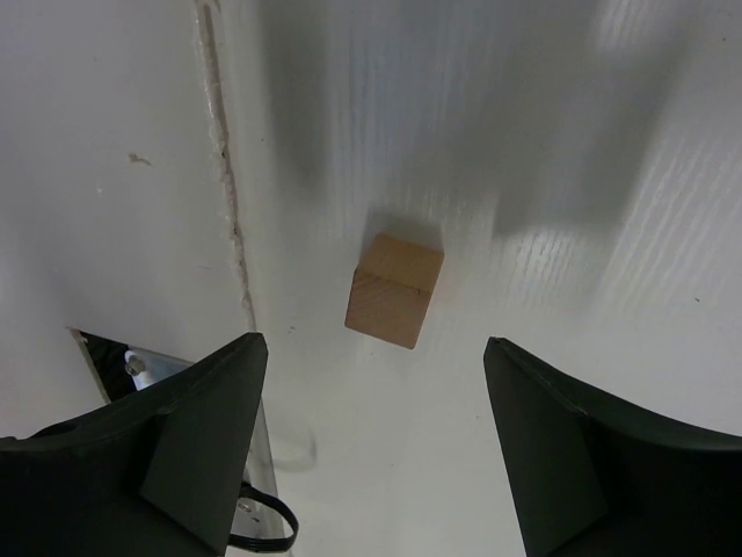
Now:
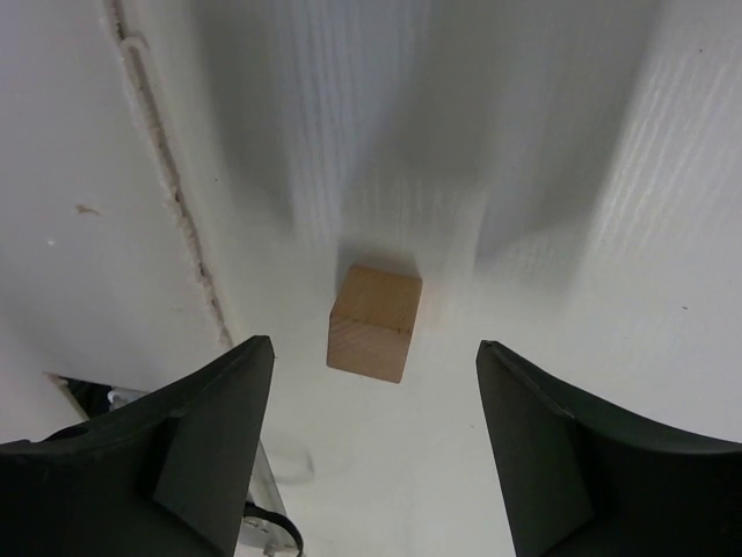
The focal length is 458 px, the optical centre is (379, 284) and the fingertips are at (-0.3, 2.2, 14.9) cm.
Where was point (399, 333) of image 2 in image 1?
[419, 293]
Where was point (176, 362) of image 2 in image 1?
[196, 324]
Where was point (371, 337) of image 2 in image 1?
[392, 295]
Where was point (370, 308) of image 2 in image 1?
[393, 268]
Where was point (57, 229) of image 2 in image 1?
[106, 176]
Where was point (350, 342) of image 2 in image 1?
[371, 301]
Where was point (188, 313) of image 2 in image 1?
[216, 271]
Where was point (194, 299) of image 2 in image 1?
[224, 257]
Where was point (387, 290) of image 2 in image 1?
[411, 256]
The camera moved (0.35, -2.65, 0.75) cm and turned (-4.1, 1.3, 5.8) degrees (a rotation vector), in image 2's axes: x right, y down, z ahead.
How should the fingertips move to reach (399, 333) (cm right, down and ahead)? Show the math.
Match in image 1: (419, 293)
Lens distortion: small
Without the rotation = (419, 293) rotated by (4.1, -1.3, -5.8) degrees = (408, 257)
Parallax in y = 257 - 333 = -76 px
Pixels from centre = 257 - 284 = -27 px
Depth = (focal length * move down - pixels from centre * move ahead) / parallax = (458 * (-2.65) - (-27) * 0.75) / (-76) = (-1213.7 - (-20.25)) / (-76) = -1193.45 / (-76) = 15.7 cm
Right of the camera = (x - centre x) * depth / focal length = (399 - 379) * 15.7 / 458 = 0.7 cm
Down from the camera = (y - centre y) * depth / focal length = (333 - 284) * 15.7 / 458 = 1.7 cm
Offset = (right, down, depth) - fingertips = (0.7, 1.7, 15.7) - (-0.3, 2.2, 14.9) = (1.0, -0.5, 0.8) cm
Between the fingers? maybe
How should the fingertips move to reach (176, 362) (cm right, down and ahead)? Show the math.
Match in image 1: (196, 324)
Lens distortion: small
Without the rotation = (196, 324) rotated by (4.1, -1.3, -5.8) degrees = (188, 310)
Parallax in y = 310 - 362 = -52 px
Pixels from centre = 310 - 284 = 26 px
Depth = (focal length * move down - pixels from centre * move ahead) / parallax = (458 * (-2.65) - 26 * 0.75) / (-52) = (-1213.7 - 19.5) / (-52) = -1233.2 / (-52) = 23.7 cm
Right of the camera = (x - centre x) * depth / focal length = (176 - 379) * 23.7 / 458 = -10.5 cm
Down from the camera = (y - centre y) * depth / focal length = (362 - 284) * 23.7 / 458 = 4.0 cm
Offset = (right, down, depth) - fingertips = (-10.5, 4.0, 23.7) - (-0.3, 2.2, 14.9) = (-10.2, 1.8, 8.8) cm
Between the fingers? no
